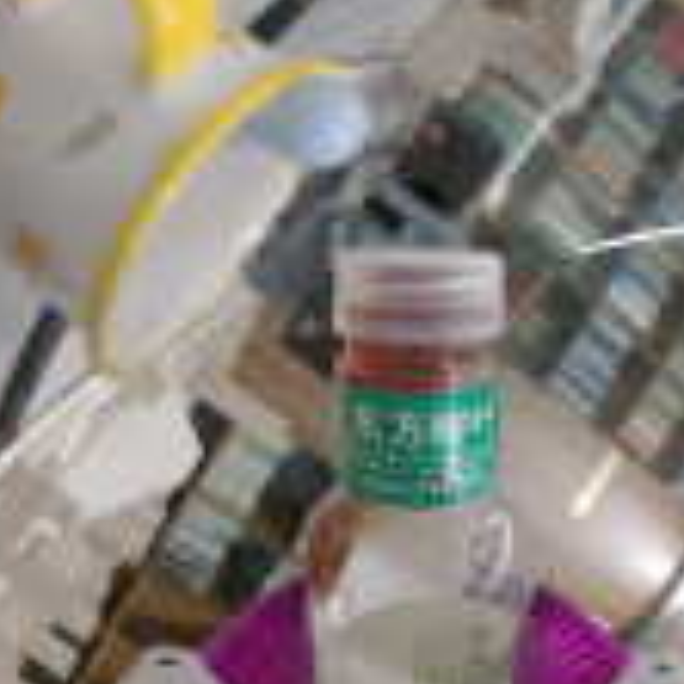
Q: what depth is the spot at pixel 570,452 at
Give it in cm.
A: 225.8 cm, roughly.
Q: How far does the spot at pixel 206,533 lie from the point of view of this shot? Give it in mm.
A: It's about 2262 mm away.
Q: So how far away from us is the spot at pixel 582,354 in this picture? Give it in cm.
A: Close to 223.8 cm.
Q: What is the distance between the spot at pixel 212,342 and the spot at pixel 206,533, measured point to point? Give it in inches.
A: Just about 66.2 in.
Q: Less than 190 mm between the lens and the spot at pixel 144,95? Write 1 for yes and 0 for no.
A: 1
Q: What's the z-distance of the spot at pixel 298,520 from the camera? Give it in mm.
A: It's 2388 mm away.
